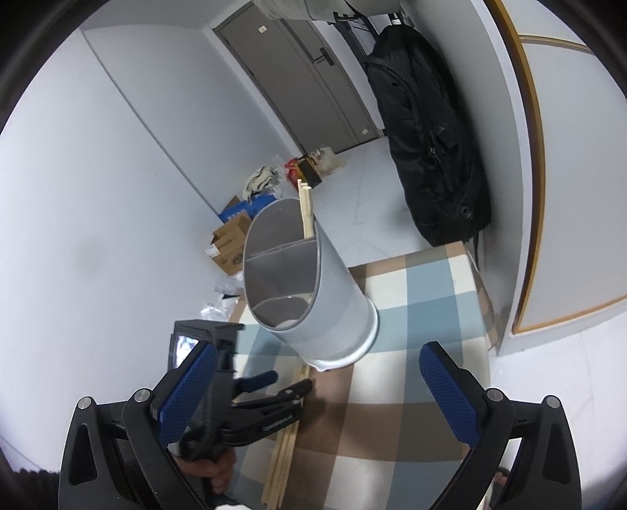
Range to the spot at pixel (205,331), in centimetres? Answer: 16.9 centimetres
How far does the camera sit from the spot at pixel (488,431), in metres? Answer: 0.046 metres
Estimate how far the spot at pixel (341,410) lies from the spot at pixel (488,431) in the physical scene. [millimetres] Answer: 217 millimetres
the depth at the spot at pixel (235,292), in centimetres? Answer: 122.3 centimetres
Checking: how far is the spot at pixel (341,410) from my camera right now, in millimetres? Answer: 235 millimetres
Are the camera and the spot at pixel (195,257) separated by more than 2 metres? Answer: no
